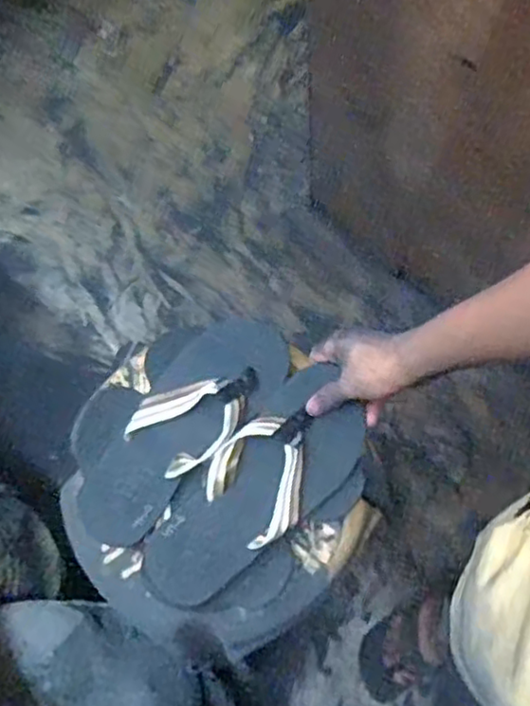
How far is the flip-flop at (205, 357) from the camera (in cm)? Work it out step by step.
Endpoints: (269, 326), (87, 531)
True span ≈ 26.8 cm
Apparent span = sqrt((269 - 87)^2 + (531 - 326)^2) = 274 px
Focal length ≈ 660 px
Distance = focal length * true span / apparent span = 660 * 26.8 / 274 = 64.6 cm
